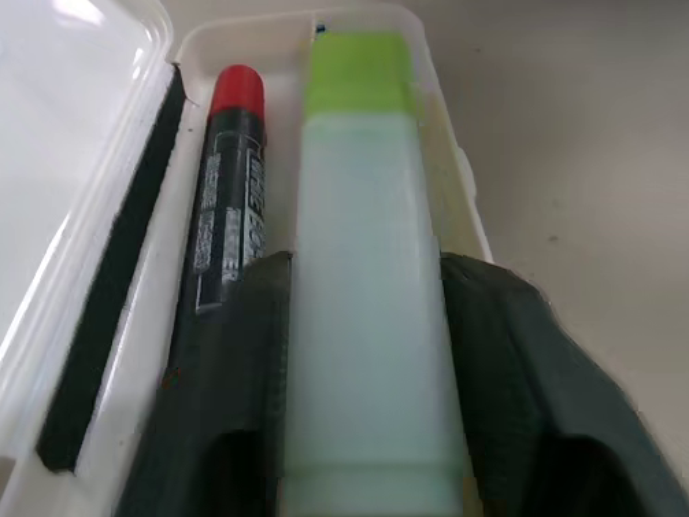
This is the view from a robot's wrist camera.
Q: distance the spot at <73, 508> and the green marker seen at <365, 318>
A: 6.5 centimetres.
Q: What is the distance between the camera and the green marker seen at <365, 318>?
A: 8.4 centimetres.
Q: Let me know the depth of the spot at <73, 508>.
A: 9.8 centimetres.
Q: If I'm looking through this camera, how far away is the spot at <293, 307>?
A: 8.9 centimetres.
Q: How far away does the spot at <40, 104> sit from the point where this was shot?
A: 13.2 centimetres.
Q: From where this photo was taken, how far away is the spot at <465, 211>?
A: 13.0 centimetres.
